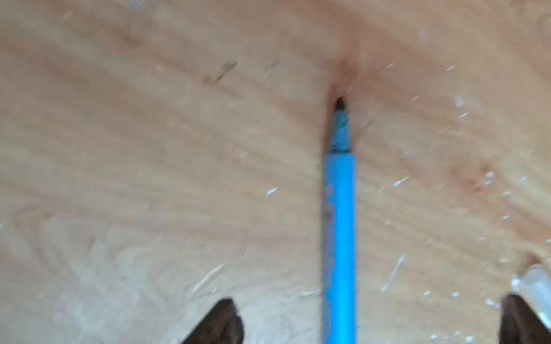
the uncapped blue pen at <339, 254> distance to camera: 0.19 m.
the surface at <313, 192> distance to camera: 0.20 m.
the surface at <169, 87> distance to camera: 0.20 m.
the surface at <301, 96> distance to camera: 0.20 m.
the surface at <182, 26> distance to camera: 0.20 m.
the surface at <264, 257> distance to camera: 0.21 m.
